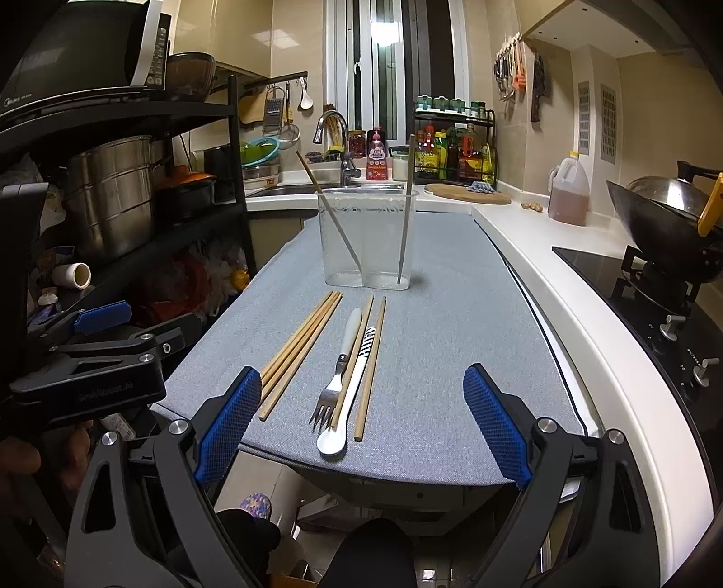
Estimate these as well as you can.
Quick one: depth of pixel (452, 87)? Answer in cm.
Answer: 111.5
ok so pixel (580, 335) and pixel (460, 117), which one is further away from the camera in this shot
Answer: pixel (460, 117)
Determine whether pixel (225, 122) is positioned farther from the camera than pixel (251, 383).
Answer: Yes
Which of pixel (450, 86) and pixel (199, 210) is at the front, depth-wise?
Answer: pixel (199, 210)
